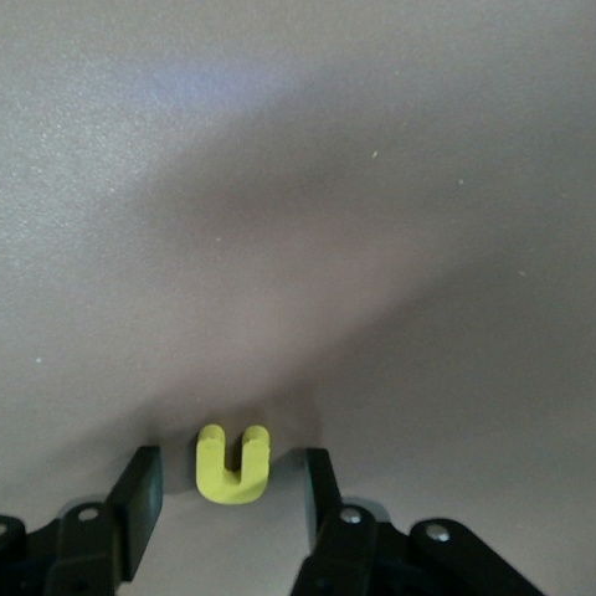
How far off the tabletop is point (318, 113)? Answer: It's 0.0cm up.
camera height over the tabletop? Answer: The camera is at 14.2cm.
